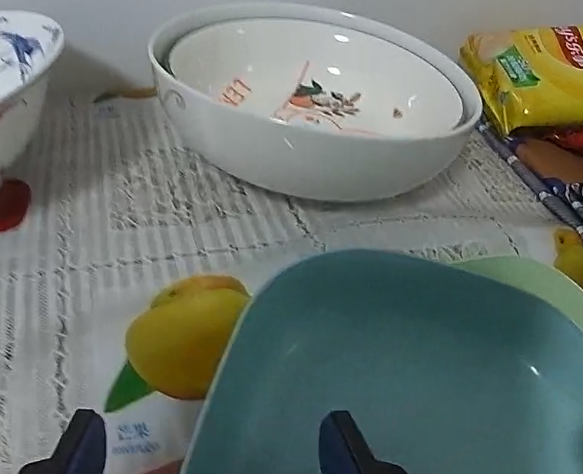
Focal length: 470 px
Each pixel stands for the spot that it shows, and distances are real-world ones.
straight-line distance the spot at x=450, y=470 to the spot at x=129, y=80: 328 mm.
the spot at x=450, y=470-to-spot at x=187, y=356 depth gap: 44 mm.
the spot at x=547, y=346 z-depth: 148 mm.
depth at the spot at x=207, y=67: 298 mm.
the spot at x=192, y=85 distance from lens: 279 mm.
distance from camera to the spot at x=259, y=164: 220 mm.
the spot at x=129, y=80 depth (from camera): 333 mm.
the spot at x=259, y=164–the spot at x=192, y=85 distance: 96 mm.
